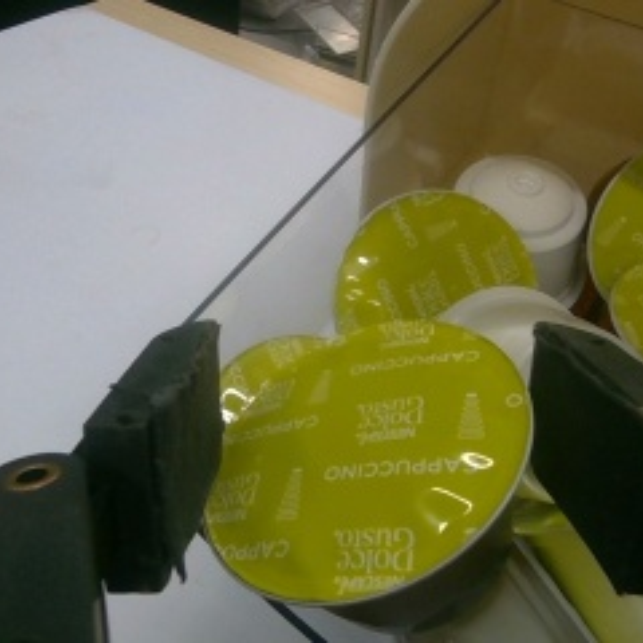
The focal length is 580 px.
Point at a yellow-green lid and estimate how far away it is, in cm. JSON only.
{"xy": [371, 470], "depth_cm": 7.0}
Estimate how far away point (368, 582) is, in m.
0.065
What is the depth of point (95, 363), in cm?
28.2
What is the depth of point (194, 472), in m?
0.075
